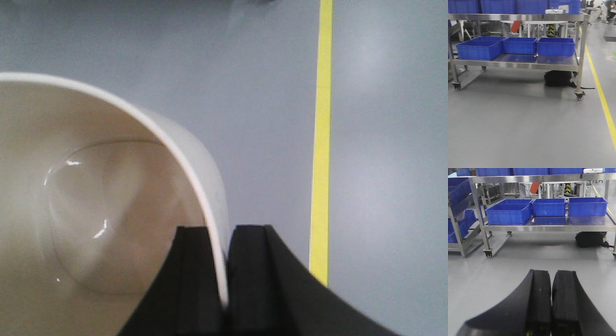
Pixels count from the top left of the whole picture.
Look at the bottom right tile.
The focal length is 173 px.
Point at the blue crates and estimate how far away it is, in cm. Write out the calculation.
Position in the image: (507, 214)
Endpoints: (486, 214), (530, 215)
Apparent span = sqrt((530 - 486)^2 + (215 - 214)^2) = 44 px
Real span ≈ 47.8 cm
Distance from the camera = focal length * real span / apparent span = 173 * 47.8 / 44 = 187.9 cm
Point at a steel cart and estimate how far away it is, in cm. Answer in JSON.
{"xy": [544, 179], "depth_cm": 159.8}
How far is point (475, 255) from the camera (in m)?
2.05
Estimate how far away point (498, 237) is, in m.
2.49
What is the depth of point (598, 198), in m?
2.21
